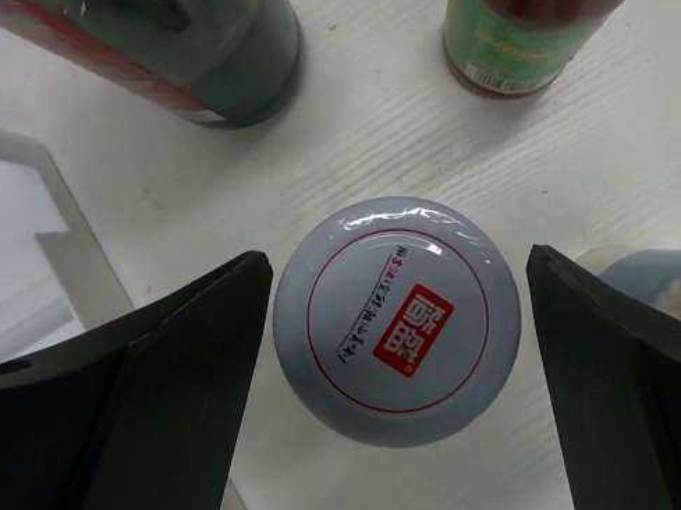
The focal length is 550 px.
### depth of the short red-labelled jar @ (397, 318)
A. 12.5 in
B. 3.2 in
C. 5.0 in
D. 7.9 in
C

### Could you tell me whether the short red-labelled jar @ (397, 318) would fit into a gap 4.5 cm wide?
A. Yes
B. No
B

